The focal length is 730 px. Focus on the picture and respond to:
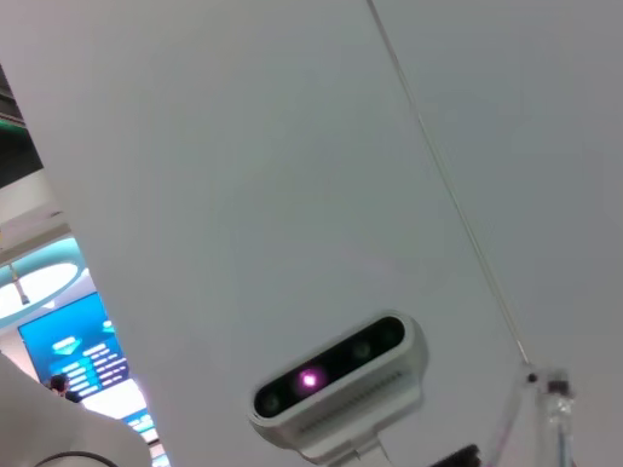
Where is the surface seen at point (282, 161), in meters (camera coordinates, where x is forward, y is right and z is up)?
(0.725, -0.029, 0.071)

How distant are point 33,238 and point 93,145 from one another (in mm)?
4076

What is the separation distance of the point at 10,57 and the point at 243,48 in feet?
0.845

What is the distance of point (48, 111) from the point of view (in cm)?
78.8

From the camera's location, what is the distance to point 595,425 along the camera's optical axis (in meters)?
0.665

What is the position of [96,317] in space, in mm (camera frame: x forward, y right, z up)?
(5112, -1467, -576)

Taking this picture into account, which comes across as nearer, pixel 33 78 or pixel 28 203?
pixel 33 78

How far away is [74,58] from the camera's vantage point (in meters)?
0.780

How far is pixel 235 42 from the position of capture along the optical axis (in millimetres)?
736

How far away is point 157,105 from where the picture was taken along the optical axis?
758mm

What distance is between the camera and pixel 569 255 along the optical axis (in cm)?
66.4

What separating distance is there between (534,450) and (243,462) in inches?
11.23

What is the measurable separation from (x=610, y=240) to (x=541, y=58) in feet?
0.581

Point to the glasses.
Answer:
(549,431)

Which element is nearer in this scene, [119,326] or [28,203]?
[119,326]

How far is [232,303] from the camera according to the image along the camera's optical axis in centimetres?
74.2

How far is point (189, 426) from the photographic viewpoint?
29.82 inches
